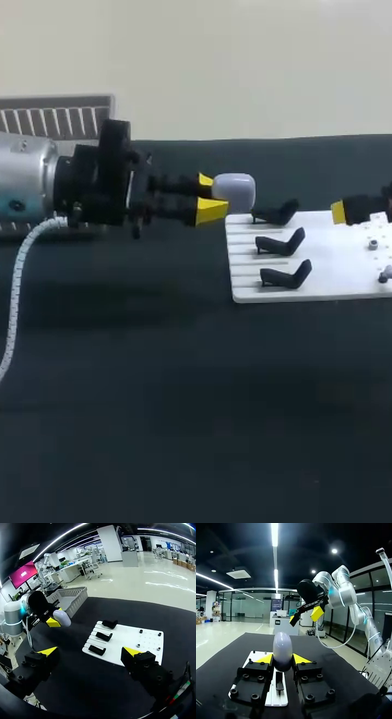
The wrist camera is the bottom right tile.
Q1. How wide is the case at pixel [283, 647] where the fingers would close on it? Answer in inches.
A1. 0.9 inches

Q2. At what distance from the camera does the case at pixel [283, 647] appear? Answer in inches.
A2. 3.8 inches

